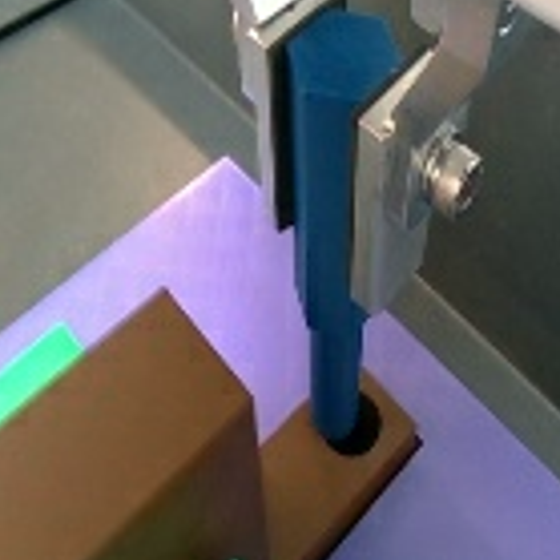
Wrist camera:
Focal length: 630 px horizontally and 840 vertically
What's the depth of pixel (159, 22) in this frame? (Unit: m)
0.432 m
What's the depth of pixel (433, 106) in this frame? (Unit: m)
0.109 m
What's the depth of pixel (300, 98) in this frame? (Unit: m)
0.125 m
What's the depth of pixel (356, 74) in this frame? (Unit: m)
0.126 m
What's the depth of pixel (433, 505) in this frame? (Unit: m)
0.191 m
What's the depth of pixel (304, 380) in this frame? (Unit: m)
0.218 m
